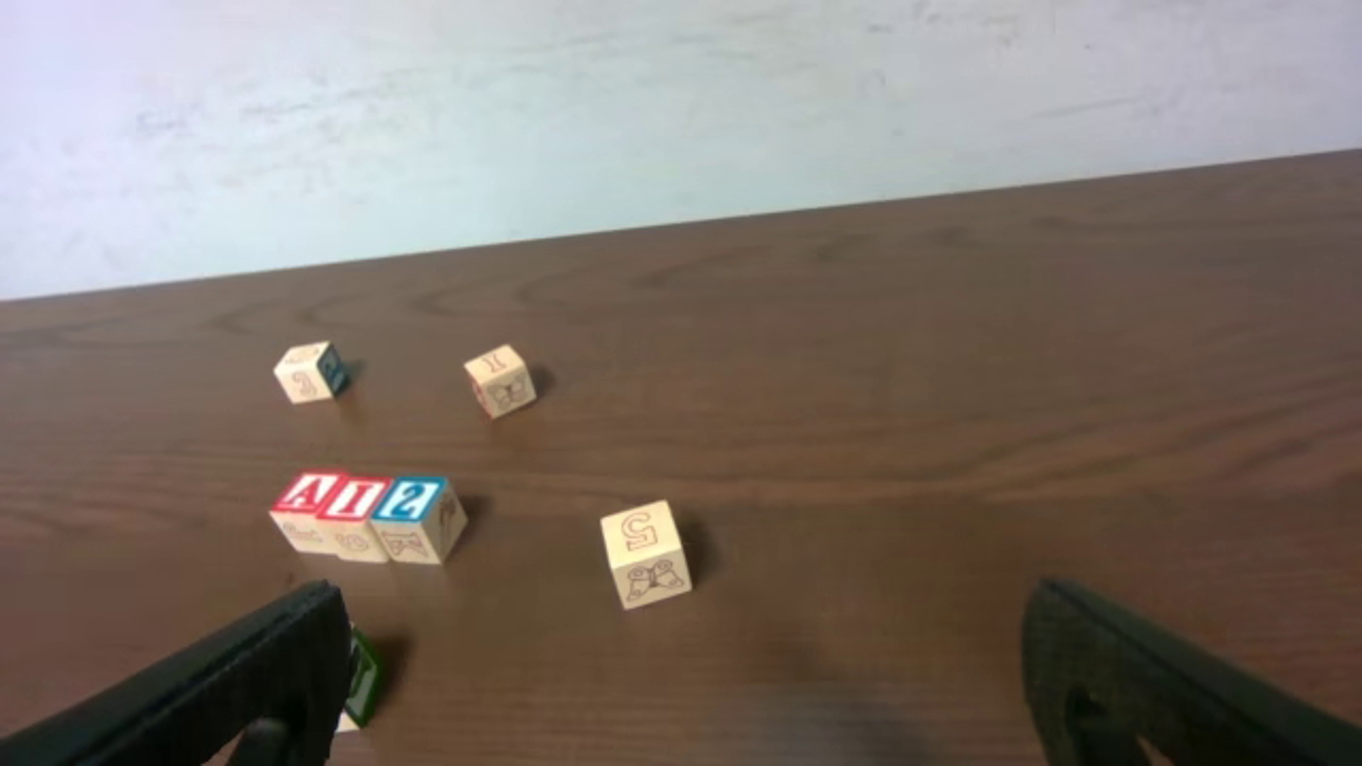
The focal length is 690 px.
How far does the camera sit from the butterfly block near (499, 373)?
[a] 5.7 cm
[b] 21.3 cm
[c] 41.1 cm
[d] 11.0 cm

[c]

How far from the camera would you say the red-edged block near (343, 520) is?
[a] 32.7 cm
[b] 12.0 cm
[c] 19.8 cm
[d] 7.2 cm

[a]

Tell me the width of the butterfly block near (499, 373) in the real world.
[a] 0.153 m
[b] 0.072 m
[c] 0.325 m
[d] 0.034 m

[d]

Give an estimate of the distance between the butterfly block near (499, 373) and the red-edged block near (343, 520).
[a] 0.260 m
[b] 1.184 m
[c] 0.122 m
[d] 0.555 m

[c]

